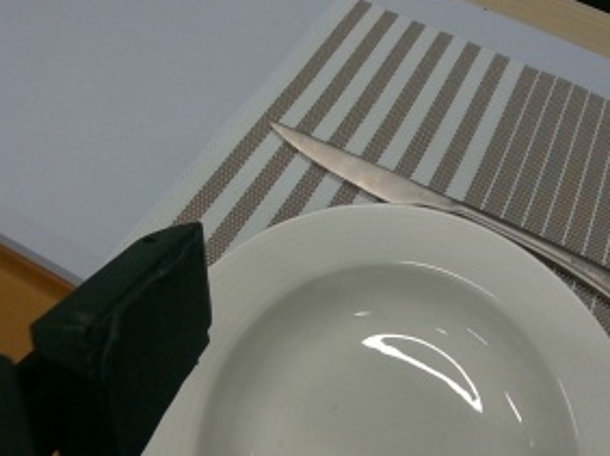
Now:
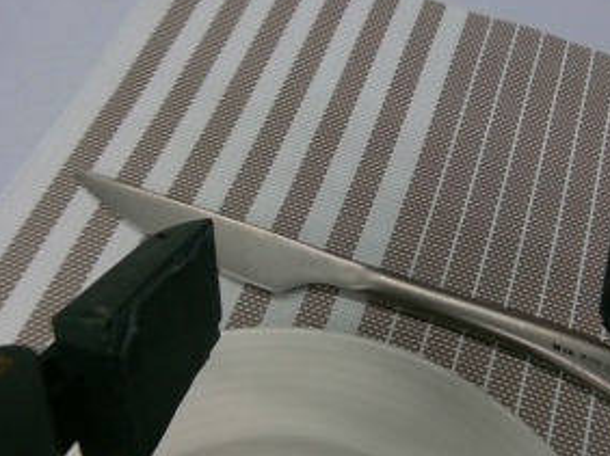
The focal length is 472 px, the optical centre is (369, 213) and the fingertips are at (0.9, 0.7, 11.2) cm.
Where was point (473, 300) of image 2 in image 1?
[520, 229]
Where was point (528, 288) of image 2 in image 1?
[556, 230]
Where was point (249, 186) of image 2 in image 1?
[379, 146]
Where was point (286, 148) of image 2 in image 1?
[403, 128]
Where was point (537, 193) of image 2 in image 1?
[564, 178]
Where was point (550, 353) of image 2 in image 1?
[568, 268]
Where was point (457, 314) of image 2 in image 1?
[510, 235]
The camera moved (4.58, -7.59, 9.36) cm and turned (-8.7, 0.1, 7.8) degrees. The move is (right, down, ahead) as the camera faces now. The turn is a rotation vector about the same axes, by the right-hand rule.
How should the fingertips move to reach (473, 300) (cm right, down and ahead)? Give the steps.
Same point in image 1: (520, 229)
Lens distortion: small
Without the rotation = (520, 229) rotated by (8.7, -0.1, -7.8) degrees = (516, 136)
Shift in y = 136 - 300 = -164 px
Pixels from centre = 136 - 213 = -77 px
Depth = (focal length * move down - pixels from centre * move ahead) / shift = (472 * (-7.59) - (-77) * 9.36) / (-164) = (-3582.48 - (-720.72)) / (-164) = -2861.76 / (-164) = 17.4 cm
Right of the camera = (x - centre x) * depth / focal length = (473 - 369) * 17.4 / 472 = 3.8 cm
Down from the camera = (y - centre y) * depth / focal length = (300 - 213) * 17.4 / 472 = 3.2 cm
From the fingertips = (right, down, depth) - fingertips = (3.8, 3.2, 17.4) - (0.9, 0.7, 11.2) = (2.9, 2.5, 6.2) cm
Is that point where the fingertips would close? no
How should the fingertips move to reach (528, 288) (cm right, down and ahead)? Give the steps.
Same point in image 1: (556, 230)
Lens distortion: small
Without the rotation = (556, 230) rotated by (8.7, -0.1, -7.8) degrees = (553, 132)
Shift in y = 132 - 288 = -156 px
Pixels from centre = 132 - 213 = -81 px
Depth = (focal length * move down - pixels from centre * move ahead) / shift = (472 * (-7.59) - (-81) * 9.36) / (-156) = (-3582.48 - (-758.16)) / (-156) = -2824.32 / (-156) = 18.1 cm
Right of the camera = (x - centre x) * depth / focal length = (528 - 369) * 18.1 / 472 = 6.1 cm
Down from the camera = (y - centre y) * depth / focal length = (288 - 213) * 18.1 / 472 = 2.9 cm
From the fingertips = (right, down, depth) - fingertips = (6.1, 2.9, 18.1) - (0.9, 0.7, 11.2) = (5.2, 2.2, 6.9) cm
Is that point where the fingertips would close? no
